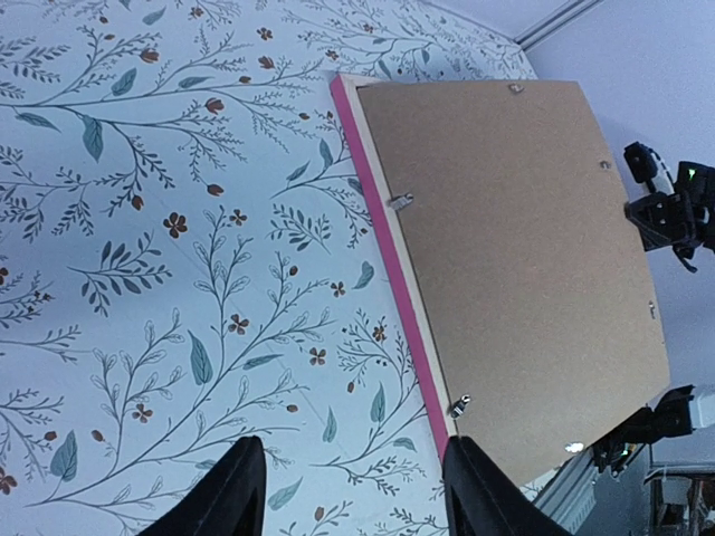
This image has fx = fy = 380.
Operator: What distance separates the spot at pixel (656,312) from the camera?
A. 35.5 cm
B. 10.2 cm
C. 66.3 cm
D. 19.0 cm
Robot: A
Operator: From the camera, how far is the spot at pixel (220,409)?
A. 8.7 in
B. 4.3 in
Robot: A
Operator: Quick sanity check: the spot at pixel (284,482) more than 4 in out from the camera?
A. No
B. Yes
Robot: B
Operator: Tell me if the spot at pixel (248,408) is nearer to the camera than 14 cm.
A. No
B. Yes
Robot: A
